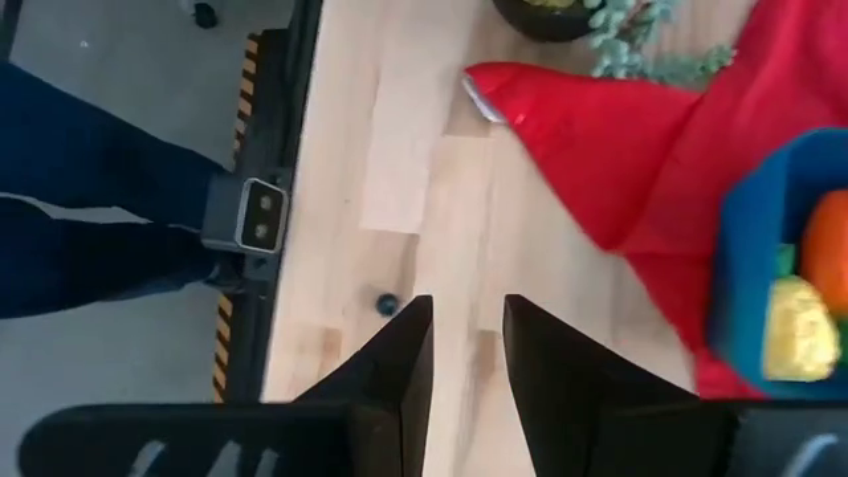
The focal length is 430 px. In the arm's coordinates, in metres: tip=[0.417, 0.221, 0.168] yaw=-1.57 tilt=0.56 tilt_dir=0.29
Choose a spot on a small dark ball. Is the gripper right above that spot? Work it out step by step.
Small dark ball: pixel (387, 302)
Where the gripper would land: (495, 313)
Offset right in the image ≈ -0.068 m
Offset up in the image ≈ 0.006 m
Image right, in the arm's axes = (cos(yaw), sin(yaw)) = (cos(-1.57), sin(-1.57)) = (0.001, -1.000)
Image up, in the arm's axes = (-sin(yaw), cos(yaw)) = (1.000, 0.001)
Move = offset right * image right + offset up * image up = -0.068 * (0.001, -1.000) + 0.006 * (1.000, 0.001) = (0.006, 0.068) m
New position = tip + move = (0.417, 0.221) + (0.006, 0.068) = (0.423, 0.289) m
Length of the move = sqrt(0.006^2 + 0.068^2) = 0.068 m
Lined up (within 0.02 m)? 0.068 >= 0.02, so no
